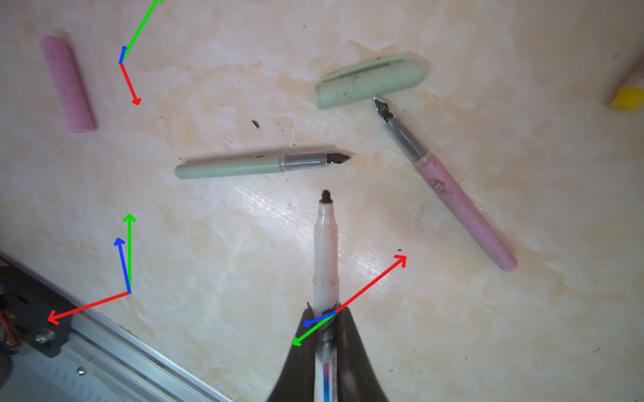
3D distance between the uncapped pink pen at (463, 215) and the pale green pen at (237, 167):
143 millimetres
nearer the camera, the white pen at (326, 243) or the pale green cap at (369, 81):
the white pen
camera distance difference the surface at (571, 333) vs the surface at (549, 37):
32 millimetres
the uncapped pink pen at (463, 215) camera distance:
132 millimetres
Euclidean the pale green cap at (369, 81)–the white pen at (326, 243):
88 millimetres
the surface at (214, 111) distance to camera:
152 millimetres
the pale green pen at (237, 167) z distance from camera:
149 millimetres
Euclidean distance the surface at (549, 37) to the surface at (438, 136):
65 millimetres
